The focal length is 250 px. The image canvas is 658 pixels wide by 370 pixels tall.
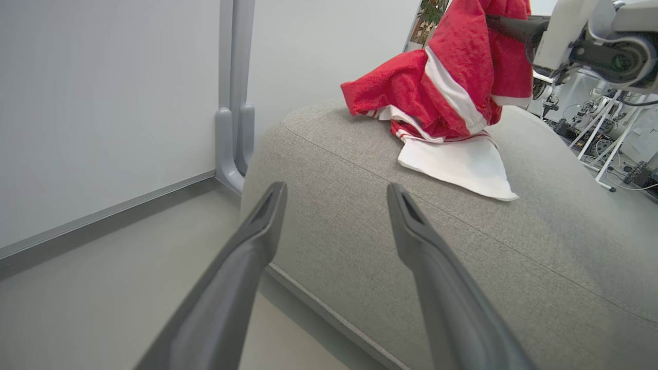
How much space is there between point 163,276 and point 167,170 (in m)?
0.210

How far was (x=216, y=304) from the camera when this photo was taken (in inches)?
2.28

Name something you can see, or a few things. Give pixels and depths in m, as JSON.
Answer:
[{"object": "white panel", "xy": [463, 164], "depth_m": 0.308}, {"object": "seat", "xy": [360, 220], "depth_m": 0.290}]

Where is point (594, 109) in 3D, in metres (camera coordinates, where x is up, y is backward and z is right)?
(0.605, -2.182, 2.408)

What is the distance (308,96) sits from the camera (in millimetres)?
811

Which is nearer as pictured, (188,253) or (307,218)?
(307,218)

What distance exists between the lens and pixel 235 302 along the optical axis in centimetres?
6.2

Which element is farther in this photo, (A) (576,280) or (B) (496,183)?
(B) (496,183)

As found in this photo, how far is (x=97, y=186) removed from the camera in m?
0.419

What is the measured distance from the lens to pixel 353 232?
0.294m

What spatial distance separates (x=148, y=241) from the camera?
1.630ft

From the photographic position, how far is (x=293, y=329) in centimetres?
43.4

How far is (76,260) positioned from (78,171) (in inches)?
6.82

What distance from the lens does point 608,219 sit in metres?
0.279

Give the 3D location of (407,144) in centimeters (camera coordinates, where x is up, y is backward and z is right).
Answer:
(3.9, -30.9, 9.5)

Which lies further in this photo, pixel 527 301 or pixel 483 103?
pixel 483 103

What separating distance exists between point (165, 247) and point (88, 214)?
143 mm

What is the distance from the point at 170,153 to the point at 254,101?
0.234 m
